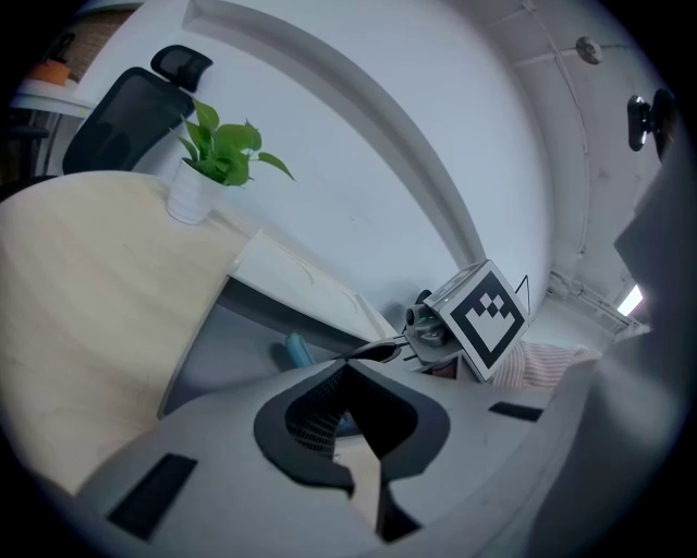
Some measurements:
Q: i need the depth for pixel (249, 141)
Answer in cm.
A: The camera is 21.8 cm from pixel (249, 141).
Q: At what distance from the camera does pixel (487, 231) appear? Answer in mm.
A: I'd estimate 872 mm.
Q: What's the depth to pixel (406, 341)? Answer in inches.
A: Around 6.1 in.
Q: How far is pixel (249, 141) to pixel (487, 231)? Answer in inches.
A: It's about 50.4 in.
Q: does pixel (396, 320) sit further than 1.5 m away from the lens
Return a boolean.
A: false
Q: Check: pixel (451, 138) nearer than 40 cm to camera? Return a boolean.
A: false
